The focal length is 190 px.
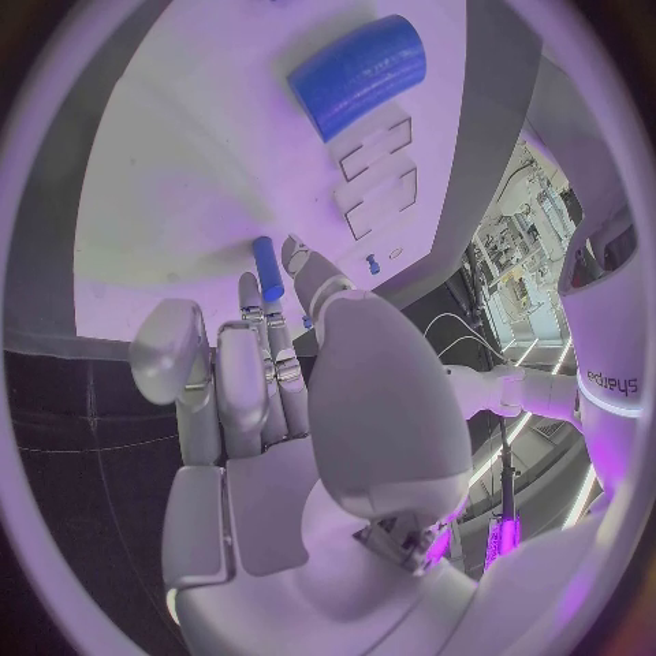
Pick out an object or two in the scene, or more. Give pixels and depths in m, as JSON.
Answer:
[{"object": "board", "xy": [178, 179], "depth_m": 0.075}, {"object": "peg", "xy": [267, 268], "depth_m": 0.128}]

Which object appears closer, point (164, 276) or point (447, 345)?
point (164, 276)

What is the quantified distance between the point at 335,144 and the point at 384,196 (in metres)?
0.054

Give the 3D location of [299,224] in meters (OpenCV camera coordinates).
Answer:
(-0.019, -0.072, 0.152)

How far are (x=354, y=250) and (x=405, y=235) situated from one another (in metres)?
0.083

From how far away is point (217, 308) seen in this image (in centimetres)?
19.8

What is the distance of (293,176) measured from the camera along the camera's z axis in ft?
0.363

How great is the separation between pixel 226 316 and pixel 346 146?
8.03 inches

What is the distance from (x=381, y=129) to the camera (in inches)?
3.51

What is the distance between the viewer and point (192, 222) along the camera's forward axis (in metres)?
0.101

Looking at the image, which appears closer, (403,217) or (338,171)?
(338,171)

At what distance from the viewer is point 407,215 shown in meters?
0.191

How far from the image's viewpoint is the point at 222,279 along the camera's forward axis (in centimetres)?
16.4

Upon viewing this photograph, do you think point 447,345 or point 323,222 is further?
point 447,345

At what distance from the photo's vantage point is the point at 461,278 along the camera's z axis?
0.673m

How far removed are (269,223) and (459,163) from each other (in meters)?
0.212

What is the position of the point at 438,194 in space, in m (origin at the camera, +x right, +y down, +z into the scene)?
(0.143, -0.131, 0.178)

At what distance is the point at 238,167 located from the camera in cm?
8.9
